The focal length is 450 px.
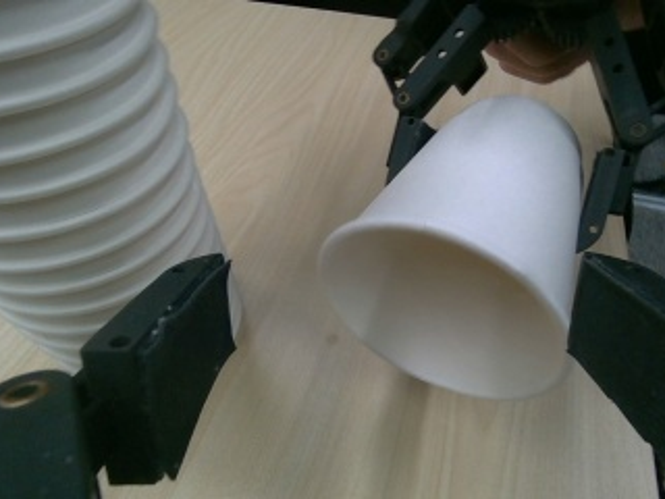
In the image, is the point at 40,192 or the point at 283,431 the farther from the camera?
the point at 283,431

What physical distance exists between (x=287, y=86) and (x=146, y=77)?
0.919 ft

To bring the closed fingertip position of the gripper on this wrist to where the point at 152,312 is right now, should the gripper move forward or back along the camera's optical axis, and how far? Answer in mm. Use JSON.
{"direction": "back", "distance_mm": 37}

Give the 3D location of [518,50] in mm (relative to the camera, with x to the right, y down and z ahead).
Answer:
(84, -90, 198)

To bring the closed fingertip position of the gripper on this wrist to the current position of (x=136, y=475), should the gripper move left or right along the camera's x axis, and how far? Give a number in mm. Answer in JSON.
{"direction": "left", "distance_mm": 47}

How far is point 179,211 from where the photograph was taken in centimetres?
16.8

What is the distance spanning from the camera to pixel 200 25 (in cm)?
48.2

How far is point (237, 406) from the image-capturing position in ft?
0.687

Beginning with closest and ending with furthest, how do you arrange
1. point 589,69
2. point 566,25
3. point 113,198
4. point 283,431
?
point 113,198
point 566,25
point 283,431
point 589,69

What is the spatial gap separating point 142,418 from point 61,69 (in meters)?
0.087

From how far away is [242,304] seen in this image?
0.802 feet

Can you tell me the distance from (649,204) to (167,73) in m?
1.460

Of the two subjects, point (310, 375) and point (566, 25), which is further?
point (310, 375)

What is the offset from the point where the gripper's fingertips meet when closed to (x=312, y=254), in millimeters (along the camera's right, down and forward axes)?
(-27, -4, 156)

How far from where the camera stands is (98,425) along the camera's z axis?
0.224ft

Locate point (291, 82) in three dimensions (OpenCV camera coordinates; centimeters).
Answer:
(-3.5, -14.8, 40.2)

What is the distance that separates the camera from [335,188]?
0.307 m

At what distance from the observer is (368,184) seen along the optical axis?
309 mm

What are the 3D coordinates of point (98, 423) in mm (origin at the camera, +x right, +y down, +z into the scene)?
(-35, 26, 68)

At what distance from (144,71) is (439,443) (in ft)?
0.594

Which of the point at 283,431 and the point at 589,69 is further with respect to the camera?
the point at 589,69

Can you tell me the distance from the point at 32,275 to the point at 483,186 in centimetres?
14.0

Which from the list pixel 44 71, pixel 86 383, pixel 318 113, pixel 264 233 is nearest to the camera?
pixel 86 383

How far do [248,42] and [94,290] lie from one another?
1.220 ft

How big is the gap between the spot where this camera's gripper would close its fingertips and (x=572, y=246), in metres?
0.070

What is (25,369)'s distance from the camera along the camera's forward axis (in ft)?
0.738

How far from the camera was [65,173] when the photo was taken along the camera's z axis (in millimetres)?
124
